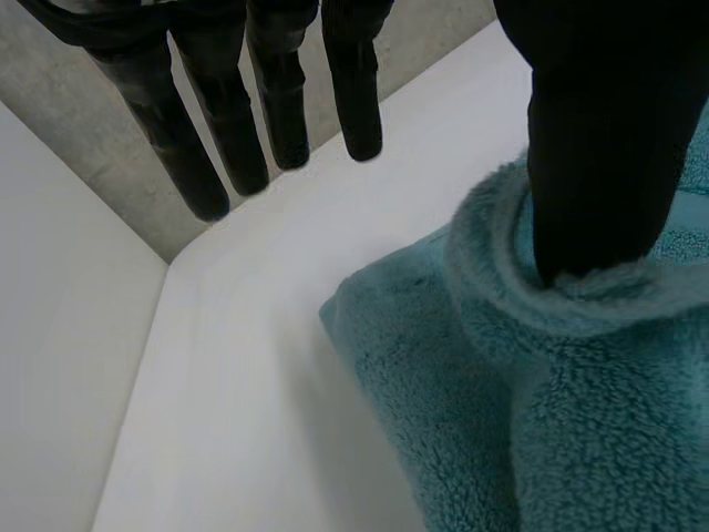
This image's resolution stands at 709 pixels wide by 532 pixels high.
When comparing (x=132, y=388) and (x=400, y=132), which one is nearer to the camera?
(x=132, y=388)

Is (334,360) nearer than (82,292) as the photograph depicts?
Yes

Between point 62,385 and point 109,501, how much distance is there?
0.089 metres

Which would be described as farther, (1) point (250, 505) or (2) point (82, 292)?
(2) point (82, 292)

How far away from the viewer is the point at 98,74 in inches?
19.54

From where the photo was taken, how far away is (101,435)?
0.968 feet

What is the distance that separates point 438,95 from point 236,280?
306mm

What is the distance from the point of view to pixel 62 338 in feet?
1.065

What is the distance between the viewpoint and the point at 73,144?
1.701 feet

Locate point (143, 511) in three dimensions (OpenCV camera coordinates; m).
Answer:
(-0.114, 0.130, 0.232)

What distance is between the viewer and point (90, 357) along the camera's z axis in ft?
1.103

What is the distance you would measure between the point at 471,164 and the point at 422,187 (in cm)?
4.2

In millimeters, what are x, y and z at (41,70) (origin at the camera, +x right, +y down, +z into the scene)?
(-351, -223, 481)

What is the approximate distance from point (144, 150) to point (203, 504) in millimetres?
463

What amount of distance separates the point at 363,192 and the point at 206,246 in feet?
0.794

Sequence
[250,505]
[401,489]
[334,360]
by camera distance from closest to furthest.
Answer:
1. [401,489]
2. [250,505]
3. [334,360]

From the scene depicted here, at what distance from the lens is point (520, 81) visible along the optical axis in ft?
1.344

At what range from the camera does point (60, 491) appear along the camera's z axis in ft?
0.805

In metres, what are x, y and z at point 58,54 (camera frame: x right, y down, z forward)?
(-0.331, -0.239, 0.480)

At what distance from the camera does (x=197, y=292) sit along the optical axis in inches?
17.01

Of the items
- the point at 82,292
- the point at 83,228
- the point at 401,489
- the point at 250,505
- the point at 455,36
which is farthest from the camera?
the point at 455,36

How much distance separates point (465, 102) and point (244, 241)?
0.271 meters

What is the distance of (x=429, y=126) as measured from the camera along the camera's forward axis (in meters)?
0.439
